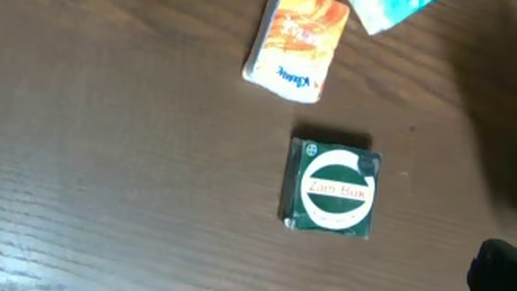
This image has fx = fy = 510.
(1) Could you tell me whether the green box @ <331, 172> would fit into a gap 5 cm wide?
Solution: no
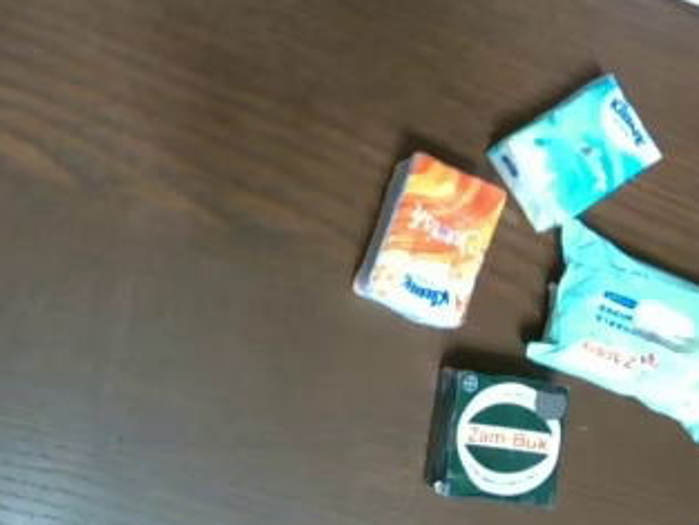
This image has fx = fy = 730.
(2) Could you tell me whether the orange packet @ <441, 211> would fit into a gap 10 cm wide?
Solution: yes
